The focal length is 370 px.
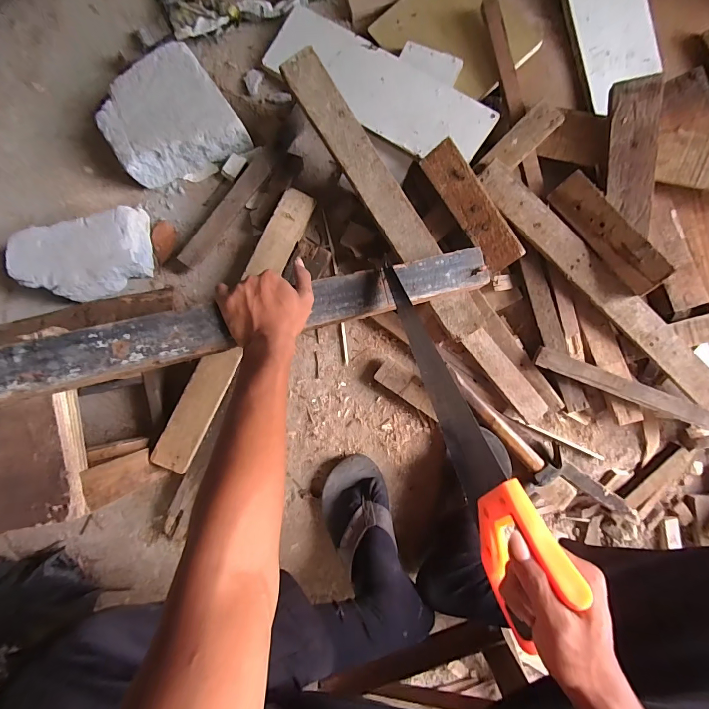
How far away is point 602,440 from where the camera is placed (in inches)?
24.84

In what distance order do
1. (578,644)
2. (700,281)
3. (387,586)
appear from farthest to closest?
(700,281) > (387,586) > (578,644)

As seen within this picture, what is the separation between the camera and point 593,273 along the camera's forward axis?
57.8cm

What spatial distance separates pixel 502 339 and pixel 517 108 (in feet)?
1.220

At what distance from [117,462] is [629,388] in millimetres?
766

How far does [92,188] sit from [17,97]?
236mm

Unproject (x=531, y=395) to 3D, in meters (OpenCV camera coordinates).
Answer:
(0.285, 0.066, 0.596)

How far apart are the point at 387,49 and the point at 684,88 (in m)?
0.488

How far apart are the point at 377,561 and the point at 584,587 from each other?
0.318m

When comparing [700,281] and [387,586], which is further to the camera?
[700,281]

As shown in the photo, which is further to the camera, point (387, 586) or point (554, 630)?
point (387, 586)

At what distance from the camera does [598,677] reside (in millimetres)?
273

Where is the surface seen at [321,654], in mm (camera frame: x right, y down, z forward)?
(-39, 362, 446)

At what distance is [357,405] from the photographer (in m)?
0.645

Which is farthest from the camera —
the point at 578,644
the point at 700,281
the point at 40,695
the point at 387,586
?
the point at 700,281

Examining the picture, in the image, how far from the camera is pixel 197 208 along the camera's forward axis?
66.3 cm

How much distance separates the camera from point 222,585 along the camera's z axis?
22.3 centimetres

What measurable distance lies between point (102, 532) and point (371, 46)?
0.956 metres

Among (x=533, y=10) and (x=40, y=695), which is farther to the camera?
(x=533, y=10)

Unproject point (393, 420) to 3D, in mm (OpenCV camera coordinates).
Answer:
(68, 115, 641)

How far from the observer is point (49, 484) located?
427mm

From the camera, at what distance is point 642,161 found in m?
0.562

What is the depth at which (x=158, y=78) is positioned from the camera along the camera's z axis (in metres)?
0.608
